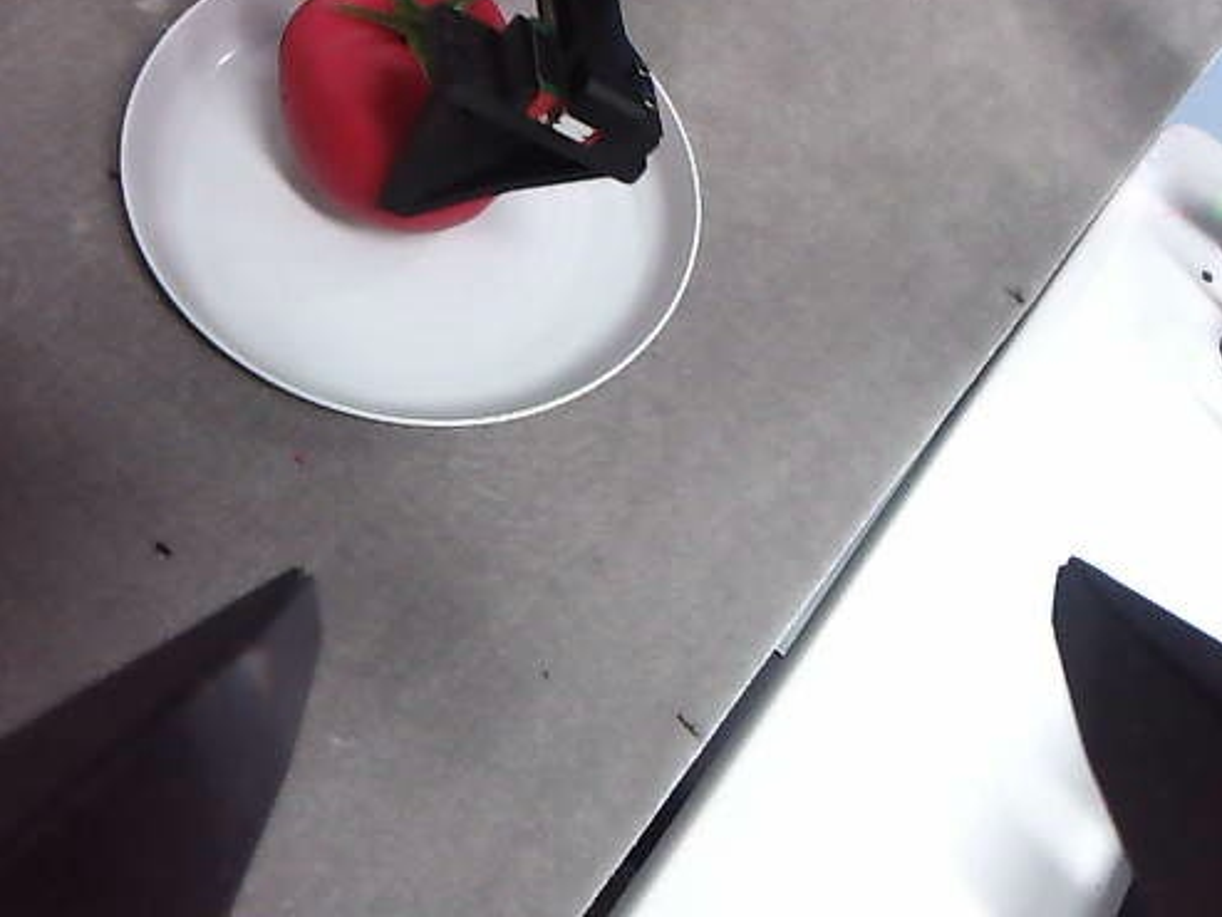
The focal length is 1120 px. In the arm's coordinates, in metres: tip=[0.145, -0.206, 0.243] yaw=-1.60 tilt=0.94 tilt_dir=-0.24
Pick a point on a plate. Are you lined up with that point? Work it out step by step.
Plate: pixel (427, 311)
Going straight down, the gripper lands at: (469, 847)
Offset right in the image ≈ -0.033 m
Offset up in the image ≈ 0.157 m
Image right, in the arm's axes = (cos(yaw), sin(yaw)) = (cos(-1.60), sin(-1.60)) = (-0.029, -1.000)
Image up, in the arm's axes = (-sin(yaw), cos(yaw)) = (1.000, -0.029)
Move = offset right · image right + offset up · image up = -0.033 · (-0.029, -1.000) + 0.157 · (1.000, -0.029) = (0.158, 0.028) m
Target = tip + move = (0.145, -0.206) + (0.158, 0.028) = (0.303, -0.178) m
Length of the move = √(0.158² + 0.028²) = 0.160 m
Lined up (within 0.02 m)? 0.160 ≥ 0.02, so no
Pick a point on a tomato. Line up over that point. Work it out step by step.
Tomato: pixel (350, 102)
Going straight down, the gripper lands at: (469, 847)
Offset right in the image ≈ -0.062 m
Offset up in the image ≈ 0.186 m
Image right, in the arm's axes = (cos(yaw), sin(yaw)) = (cos(-1.60), sin(-1.60)) = (-0.029, -1.000)
Image up, in the arm's axes = (-sin(yaw), cos(yaw)) = (1.000, -0.029)
Move = offset right · image right + offset up · image up = -0.062 · (-0.029, -1.000) + 0.186 · (1.000, -0.029) = (0.188, 0.057) m
Target = tip + move = (0.145, -0.206) + (0.188, 0.057) = (0.333, -0.149) m
Length of the move = √(0.188² + 0.057²) = 0.196 m
Lined up already (within 0.02 m)? 0.196 ≥ 0.02, so no
